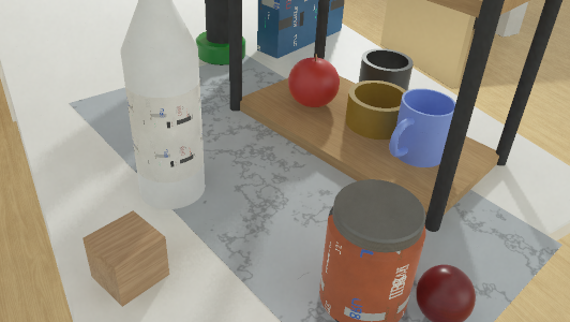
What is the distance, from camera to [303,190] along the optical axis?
2.123 feet

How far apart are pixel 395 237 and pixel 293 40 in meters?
0.629

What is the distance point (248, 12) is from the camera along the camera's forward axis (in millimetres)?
1140

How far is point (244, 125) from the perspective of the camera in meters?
0.763

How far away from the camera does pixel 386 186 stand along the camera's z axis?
0.470m

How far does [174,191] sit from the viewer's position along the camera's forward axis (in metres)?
0.597

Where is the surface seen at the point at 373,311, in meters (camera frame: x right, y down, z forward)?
(0.080, 0.136, 0.461)

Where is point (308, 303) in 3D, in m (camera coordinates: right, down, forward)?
(0.024, 0.140, 0.510)

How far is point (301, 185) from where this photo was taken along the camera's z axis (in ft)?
2.150

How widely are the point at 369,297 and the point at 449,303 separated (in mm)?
77

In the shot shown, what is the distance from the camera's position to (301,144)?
71.9 centimetres

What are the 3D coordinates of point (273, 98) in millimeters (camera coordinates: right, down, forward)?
(-17, -99, 799)

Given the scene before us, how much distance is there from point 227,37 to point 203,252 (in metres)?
0.469

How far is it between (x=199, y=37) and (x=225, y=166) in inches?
13.74

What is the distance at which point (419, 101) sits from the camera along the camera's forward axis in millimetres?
688

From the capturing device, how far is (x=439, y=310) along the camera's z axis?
1.516 ft
